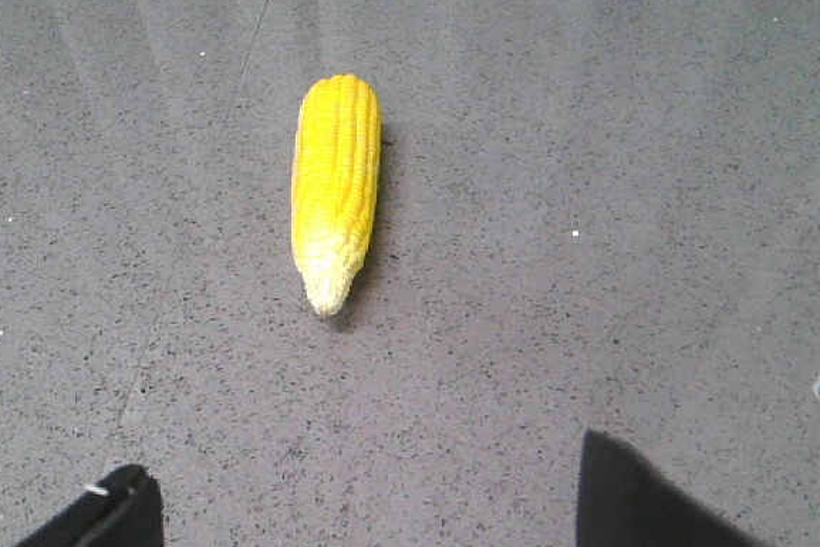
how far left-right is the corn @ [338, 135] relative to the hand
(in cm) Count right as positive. -1.8
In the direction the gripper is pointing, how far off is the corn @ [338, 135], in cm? 30.8
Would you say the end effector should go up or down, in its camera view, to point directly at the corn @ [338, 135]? up
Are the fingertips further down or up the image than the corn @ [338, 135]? down
